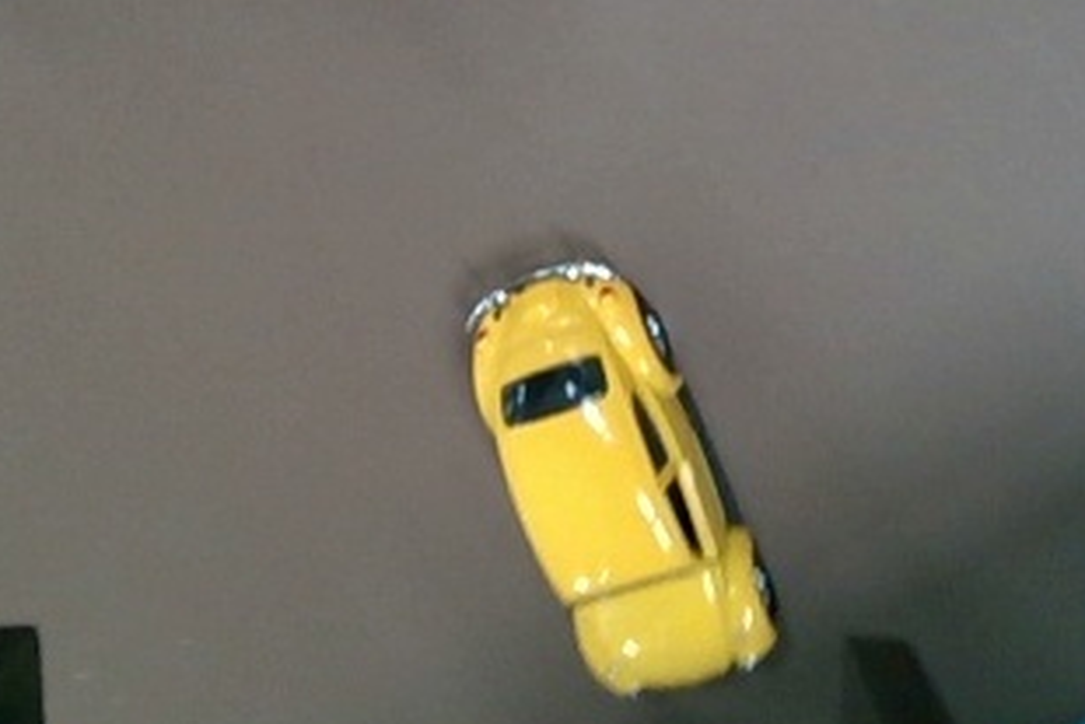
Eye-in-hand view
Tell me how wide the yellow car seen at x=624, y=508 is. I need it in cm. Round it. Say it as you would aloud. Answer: Five centimetres.
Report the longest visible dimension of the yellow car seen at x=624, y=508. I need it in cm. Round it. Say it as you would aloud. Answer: Ten centimetres.
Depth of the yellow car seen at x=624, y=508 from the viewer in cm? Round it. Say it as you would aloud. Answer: Thirty centimetres.
